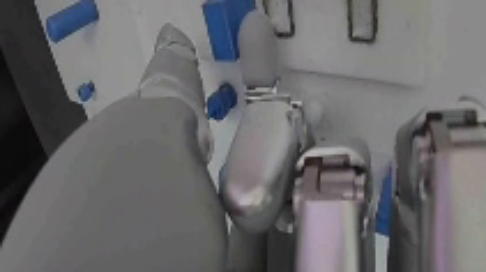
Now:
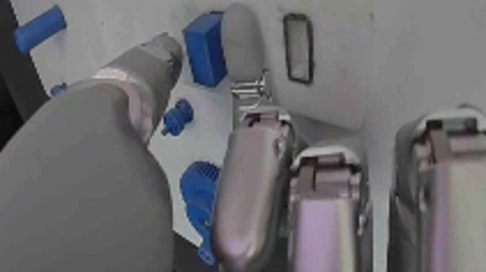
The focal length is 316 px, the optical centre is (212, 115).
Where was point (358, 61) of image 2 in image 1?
[421, 13]
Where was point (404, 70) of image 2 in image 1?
[464, 21]
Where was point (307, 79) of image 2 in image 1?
[369, 37]
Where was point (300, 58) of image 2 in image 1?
[362, 16]
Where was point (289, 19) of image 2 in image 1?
out of view
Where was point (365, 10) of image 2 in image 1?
out of view
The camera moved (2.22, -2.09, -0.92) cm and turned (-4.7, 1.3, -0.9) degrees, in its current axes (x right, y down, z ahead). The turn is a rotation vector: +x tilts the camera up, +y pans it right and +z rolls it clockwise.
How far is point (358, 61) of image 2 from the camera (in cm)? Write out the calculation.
Match in image 1: (421, 13)
Lens distortion: too large to triangulate
Depth ≈ 10.6 cm
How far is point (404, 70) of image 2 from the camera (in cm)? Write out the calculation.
Match in image 1: (464, 21)
Lens distortion: too large to triangulate
Depth ≈ 10.1 cm
